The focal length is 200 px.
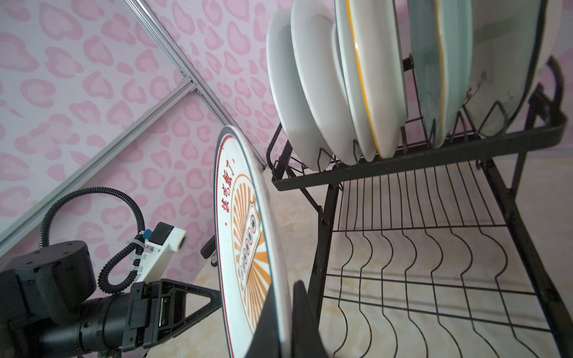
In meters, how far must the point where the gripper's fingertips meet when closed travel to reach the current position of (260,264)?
0.042

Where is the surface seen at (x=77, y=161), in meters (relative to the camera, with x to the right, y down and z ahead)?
(-0.517, -0.044, 0.497)

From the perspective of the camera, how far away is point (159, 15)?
573 mm

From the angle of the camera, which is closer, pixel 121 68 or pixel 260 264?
pixel 260 264

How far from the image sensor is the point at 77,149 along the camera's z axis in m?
0.498

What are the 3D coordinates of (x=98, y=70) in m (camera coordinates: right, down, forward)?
(-0.485, -0.268, 0.520)

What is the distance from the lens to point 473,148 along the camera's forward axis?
163 mm

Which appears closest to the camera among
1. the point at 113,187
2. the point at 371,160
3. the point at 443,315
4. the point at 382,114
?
the point at 382,114

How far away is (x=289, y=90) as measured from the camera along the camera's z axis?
0.678 ft

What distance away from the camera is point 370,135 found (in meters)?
0.192

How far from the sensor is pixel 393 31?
15.6 centimetres

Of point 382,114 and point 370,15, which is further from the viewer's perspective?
point 382,114

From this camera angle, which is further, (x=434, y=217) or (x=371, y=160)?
(x=434, y=217)

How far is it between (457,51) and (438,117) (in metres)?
0.043

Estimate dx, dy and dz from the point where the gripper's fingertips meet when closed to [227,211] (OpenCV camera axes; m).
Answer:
(-0.053, -0.023, 0.093)

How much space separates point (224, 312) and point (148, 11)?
2.467ft

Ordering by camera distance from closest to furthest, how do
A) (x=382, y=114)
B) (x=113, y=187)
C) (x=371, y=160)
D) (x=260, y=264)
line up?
1. (x=260, y=264)
2. (x=382, y=114)
3. (x=371, y=160)
4. (x=113, y=187)

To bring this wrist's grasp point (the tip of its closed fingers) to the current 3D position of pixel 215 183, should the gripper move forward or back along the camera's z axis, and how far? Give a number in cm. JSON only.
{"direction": "forward", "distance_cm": 10.5}

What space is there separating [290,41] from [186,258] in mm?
710

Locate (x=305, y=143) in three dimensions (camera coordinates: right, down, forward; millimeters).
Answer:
(24, -40, 231)

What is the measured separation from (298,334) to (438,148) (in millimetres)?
189

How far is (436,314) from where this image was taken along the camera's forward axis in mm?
280

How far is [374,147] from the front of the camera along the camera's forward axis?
20.4 centimetres

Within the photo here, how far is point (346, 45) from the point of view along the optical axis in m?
0.148

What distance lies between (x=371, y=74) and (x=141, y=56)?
0.705 meters

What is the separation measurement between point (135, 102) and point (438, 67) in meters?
0.707

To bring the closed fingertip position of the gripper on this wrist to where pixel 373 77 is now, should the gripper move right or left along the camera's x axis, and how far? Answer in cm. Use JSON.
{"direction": "right", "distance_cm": 6.6}
